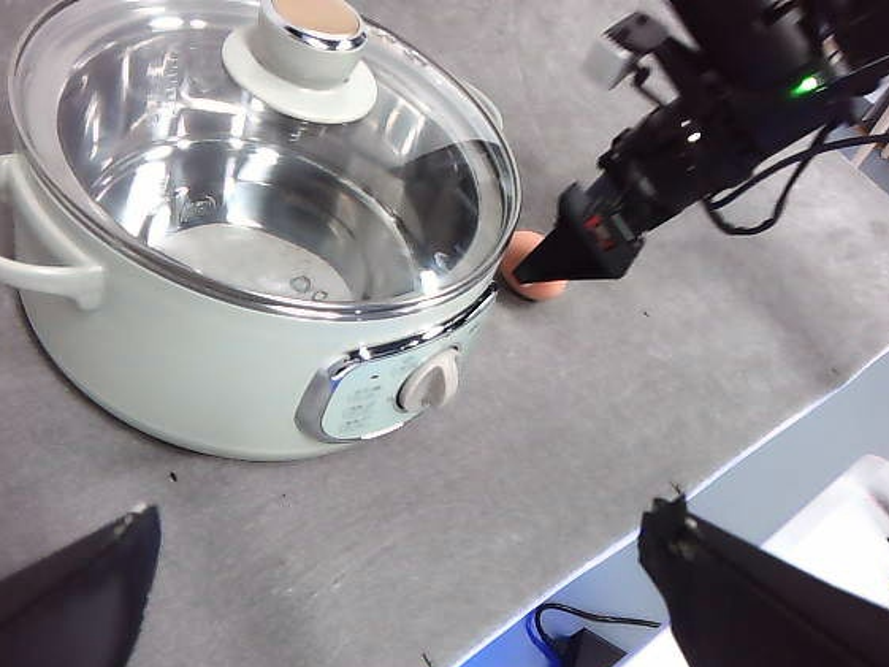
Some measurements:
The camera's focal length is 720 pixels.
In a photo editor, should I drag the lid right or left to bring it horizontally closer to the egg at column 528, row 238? right
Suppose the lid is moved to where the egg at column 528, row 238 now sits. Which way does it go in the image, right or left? right
